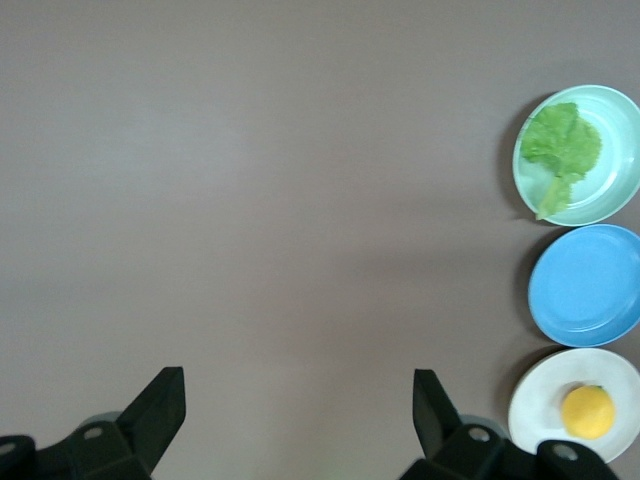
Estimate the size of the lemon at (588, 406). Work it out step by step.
Actual span ≈ 8.3 cm
Edge pixels: (588, 385), (588, 439)
Span in pixels = 439 − 385 = 54 px
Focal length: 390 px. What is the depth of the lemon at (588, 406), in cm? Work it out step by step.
Depth = focal length × actual span ÷ span in pixels = 390 × 8.3 ÷ 54 = 59.9 cm
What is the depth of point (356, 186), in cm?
57.5
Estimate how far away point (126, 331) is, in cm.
61.1
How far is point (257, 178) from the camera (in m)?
0.569
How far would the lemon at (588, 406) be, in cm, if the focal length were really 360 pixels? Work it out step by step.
Depth = focal length × actual span ÷ span in pixels = 360 × 8.3 ÷ 54 = 55.3 cm
